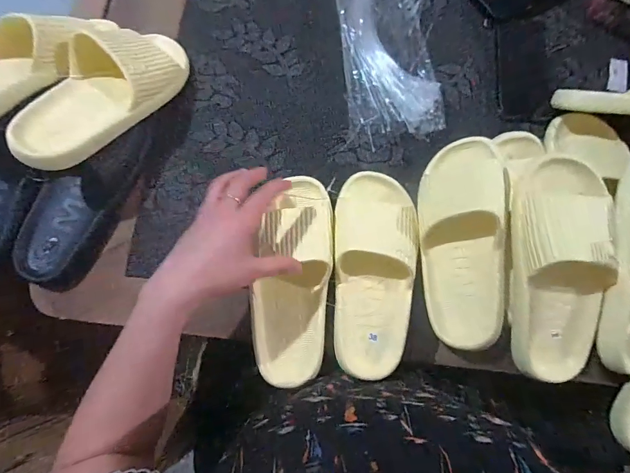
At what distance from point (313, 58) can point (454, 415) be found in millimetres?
482

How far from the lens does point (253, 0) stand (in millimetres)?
573

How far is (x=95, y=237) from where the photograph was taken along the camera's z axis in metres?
0.47

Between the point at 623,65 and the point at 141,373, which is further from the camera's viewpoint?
the point at 623,65

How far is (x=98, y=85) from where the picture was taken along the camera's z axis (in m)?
0.45

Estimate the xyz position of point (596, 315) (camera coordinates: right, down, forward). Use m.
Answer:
(0.318, 0.089, 0.417)

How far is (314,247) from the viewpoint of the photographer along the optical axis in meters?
0.42

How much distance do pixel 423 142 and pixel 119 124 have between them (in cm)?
39.0

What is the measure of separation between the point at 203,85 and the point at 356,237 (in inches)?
12.46

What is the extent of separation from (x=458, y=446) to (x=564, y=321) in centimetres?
25.6

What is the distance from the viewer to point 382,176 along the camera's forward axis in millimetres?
482

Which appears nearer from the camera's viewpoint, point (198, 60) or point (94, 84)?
point (94, 84)

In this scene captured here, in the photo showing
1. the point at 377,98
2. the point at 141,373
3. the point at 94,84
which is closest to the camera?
the point at 141,373

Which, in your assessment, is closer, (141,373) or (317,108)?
(141,373)

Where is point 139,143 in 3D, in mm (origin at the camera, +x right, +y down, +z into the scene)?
(-236, -125, 498)

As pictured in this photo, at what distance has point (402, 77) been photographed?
0.52 metres

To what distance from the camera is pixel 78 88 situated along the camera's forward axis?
1.425 ft

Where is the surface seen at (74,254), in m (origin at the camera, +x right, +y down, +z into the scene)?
(-0.302, 0.022, 0.463)

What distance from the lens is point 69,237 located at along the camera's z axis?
476 mm

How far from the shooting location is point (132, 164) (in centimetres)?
49.2

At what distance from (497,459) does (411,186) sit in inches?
13.16

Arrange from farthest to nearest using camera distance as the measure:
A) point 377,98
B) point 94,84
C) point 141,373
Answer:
point 377,98
point 94,84
point 141,373

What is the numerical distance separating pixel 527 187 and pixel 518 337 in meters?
0.17
